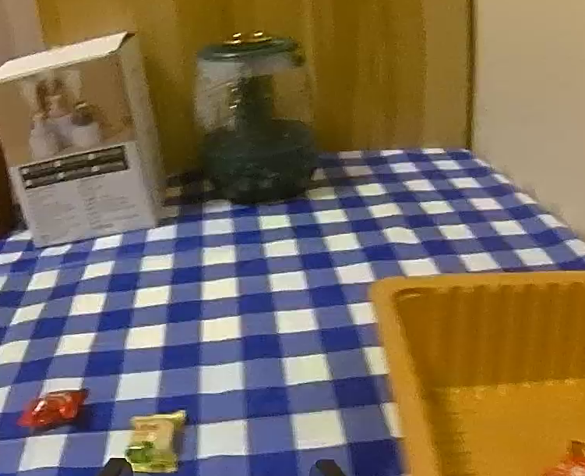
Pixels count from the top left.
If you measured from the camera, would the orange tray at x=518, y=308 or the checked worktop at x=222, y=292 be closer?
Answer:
the orange tray
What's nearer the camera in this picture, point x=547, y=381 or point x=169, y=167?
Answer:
point x=547, y=381
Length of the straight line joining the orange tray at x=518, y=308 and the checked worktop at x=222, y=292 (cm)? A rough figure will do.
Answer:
approximately 23 centimetres
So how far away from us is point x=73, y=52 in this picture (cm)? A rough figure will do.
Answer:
approximately 52 centimetres
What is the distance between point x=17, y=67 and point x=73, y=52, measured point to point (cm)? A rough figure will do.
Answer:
approximately 6 centimetres
